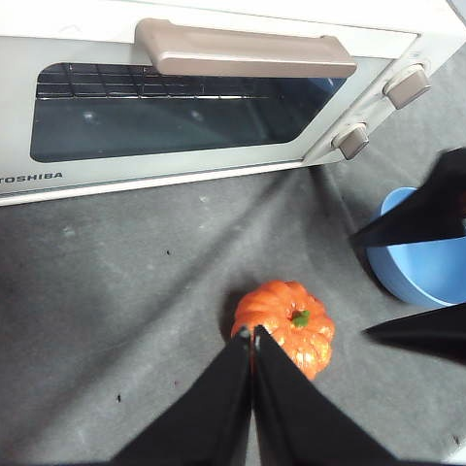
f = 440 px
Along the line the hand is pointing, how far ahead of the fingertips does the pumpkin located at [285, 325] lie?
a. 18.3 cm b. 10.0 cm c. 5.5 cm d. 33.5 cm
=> a.
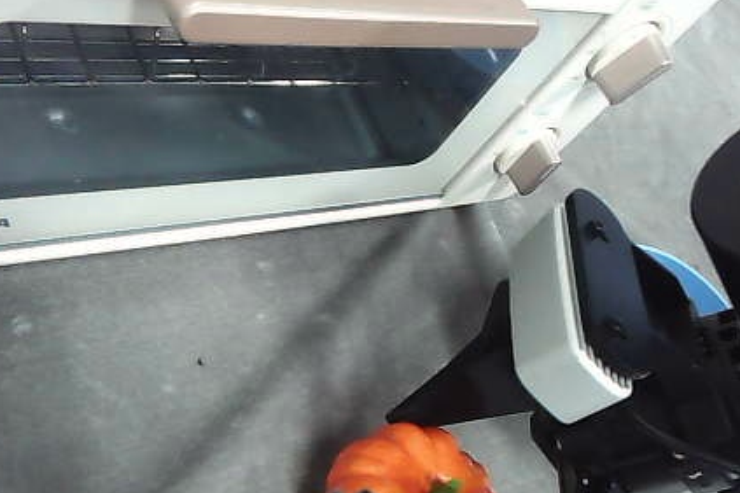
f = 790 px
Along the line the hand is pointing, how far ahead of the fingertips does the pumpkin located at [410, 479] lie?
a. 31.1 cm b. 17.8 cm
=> b.
